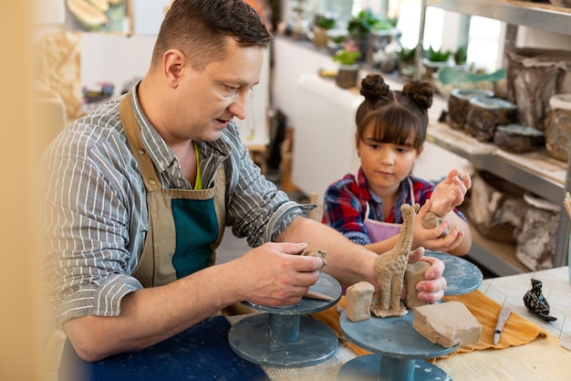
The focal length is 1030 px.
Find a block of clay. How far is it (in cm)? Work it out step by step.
Pixel: (447, 323)
Endpoints: (414, 317), (481, 331)
Apparent size = √((481 − 414)² + (331 − 317)²) = 68 px
Physical size ≈ 9.5 cm
Depth = focal length × physical size / apparent size = 1030 × 9.5 / 68 = 143.9 cm
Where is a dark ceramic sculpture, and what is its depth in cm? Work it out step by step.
Pixel: (537, 301)
Endpoints: (532, 279), (546, 321)
Apparent size = √((546 − 532)² + (321 − 279)²) = 44 px
Physical size ≈ 7.6 cm
Depth = focal length × physical size / apparent size = 1030 × 7.6 / 44 = 177.9 cm
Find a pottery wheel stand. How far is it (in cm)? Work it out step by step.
Pixel: (288, 331)
Endpoints: (236, 353), (340, 297)
Apparent size = √((340 − 236)² + (353 − 297)²) = 118 px
Physical size ≈ 18.2 cm
Depth = focal length × physical size / apparent size = 1030 × 18.2 / 118 = 158.9 cm
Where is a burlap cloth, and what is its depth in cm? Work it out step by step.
Pixel: (480, 312)
Endpoints: (312, 314), (545, 333)
Apparent size = √((545 − 312)² + (333 − 314)²) = 234 px
Physical size ≈ 38.7 cm
Depth = focal length × physical size / apparent size = 1030 × 38.7 / 234 = 170.3 cm
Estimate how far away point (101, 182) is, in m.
1.60
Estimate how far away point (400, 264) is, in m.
1.54
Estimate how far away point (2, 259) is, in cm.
79.7
